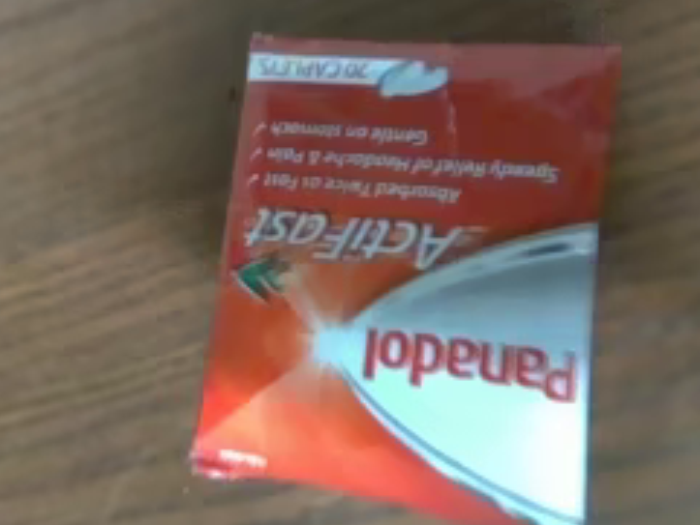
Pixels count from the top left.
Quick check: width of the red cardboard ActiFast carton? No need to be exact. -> ~68 millimetres
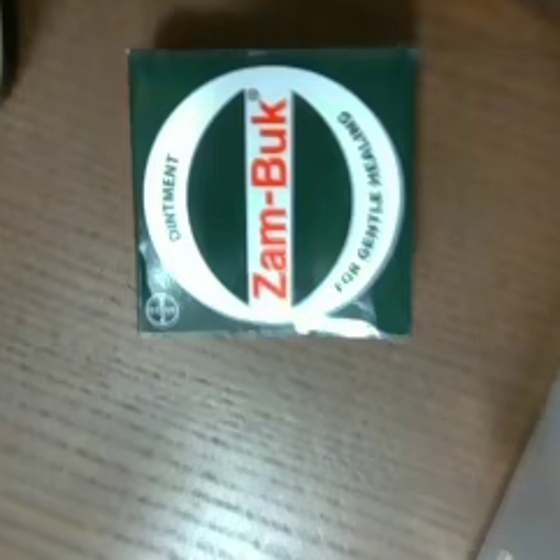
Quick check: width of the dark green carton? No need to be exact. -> ~59 millimetres
